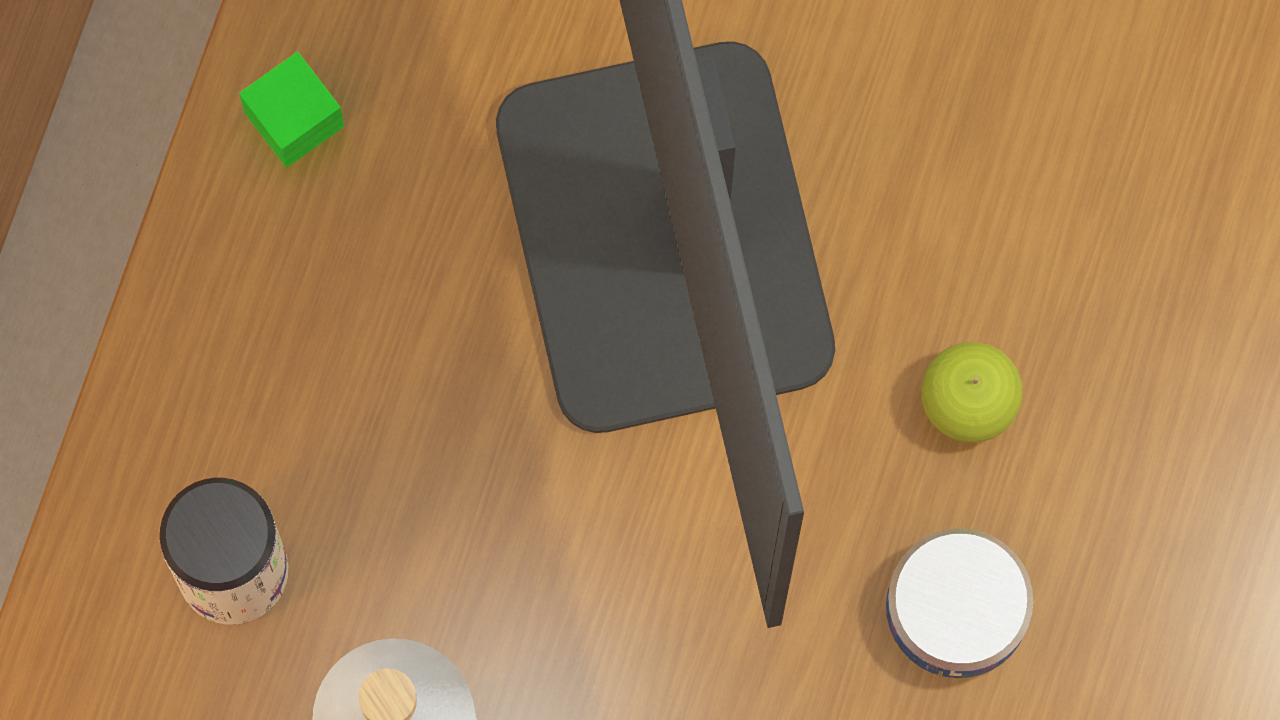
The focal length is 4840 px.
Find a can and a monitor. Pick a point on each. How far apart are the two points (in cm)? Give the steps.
Can: pixel (224, 550), depth ~ 275.4 cm
Monitor: pixel (634, 265), depth ~ 290.8 cm
Gap in the image plane ~ 28.5 cm
Depth gap = 290.8 - 275.4 = 15.4 cm
Total distance = sqrt(gap in the image plane**2 + depth gap**2) = sqrt(28.5**2 + 15.4**2) = 32.4 cm
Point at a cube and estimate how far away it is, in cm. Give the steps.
Position in the image: (292, 109)
Edges: (266, 74), (318, 145)
Span in the image = sqrt((318 - 266)**2 + (145 - 74)**2) = 88 px
Physical span ~ 5.4 cm
Distance from the camera = focal length * physical span / span in the image = 4840 * 5.4 / 88 = 297.0 cm
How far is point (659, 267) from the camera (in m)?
2.908
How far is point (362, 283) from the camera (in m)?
2.915
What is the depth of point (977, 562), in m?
2.843
